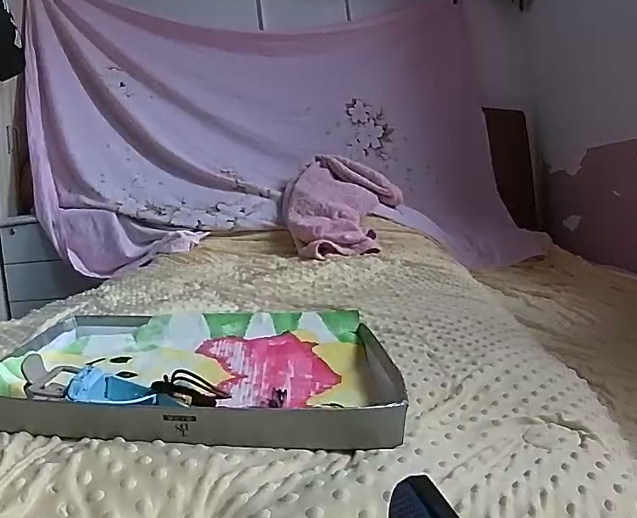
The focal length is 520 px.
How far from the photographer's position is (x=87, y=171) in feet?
5.089

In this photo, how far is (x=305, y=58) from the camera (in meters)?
1.875

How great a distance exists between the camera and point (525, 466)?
0.323 m

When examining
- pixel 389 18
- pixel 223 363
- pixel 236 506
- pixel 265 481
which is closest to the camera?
pixel 236 506

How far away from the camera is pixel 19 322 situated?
0.659 meters

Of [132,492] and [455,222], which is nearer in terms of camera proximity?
[132,492]

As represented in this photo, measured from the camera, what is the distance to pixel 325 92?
1.871 metres

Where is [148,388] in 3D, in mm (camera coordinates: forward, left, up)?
(386, 132, -102)

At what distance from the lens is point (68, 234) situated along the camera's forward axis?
4.817 ft

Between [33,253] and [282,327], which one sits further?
[33,253]

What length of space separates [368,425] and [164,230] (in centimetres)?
124.7

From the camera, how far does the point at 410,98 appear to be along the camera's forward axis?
188.6cm

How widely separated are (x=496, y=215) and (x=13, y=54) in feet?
5.540

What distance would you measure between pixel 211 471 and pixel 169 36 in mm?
1876

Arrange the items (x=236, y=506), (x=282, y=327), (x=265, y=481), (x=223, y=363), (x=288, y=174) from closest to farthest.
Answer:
(x=236, y=506), (x=265, y=481), (x=223, y=363), (x=282, y=327), (x=288, y=174)

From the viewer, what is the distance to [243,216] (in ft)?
5.029

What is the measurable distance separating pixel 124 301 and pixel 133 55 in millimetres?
1367

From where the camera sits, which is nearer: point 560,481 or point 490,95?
point 560,481

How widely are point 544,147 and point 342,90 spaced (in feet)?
2.627

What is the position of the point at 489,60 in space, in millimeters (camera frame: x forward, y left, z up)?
(1907, -718, 789)

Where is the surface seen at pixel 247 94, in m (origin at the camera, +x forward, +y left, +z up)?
(1.838, 0.234, 0.603)

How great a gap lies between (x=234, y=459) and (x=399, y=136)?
5.559ft

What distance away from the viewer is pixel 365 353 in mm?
553
